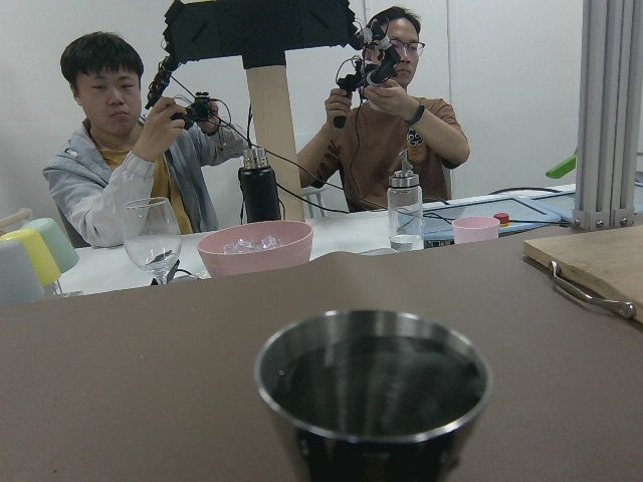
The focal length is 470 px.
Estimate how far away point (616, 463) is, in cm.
24.1
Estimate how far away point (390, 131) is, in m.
1.50
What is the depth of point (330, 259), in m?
0.59
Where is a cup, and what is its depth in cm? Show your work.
Location: (474, 228)
Endpoints: (453, 231), (498, 225)
Size in pixels = √((498 − 453)² + (231 − 225)²) = 45 px
Real size ≈ 7.1 cm
Distance = focal length × real size / size in pixels = 470 × 7.1 / 45 = 74.2 cm
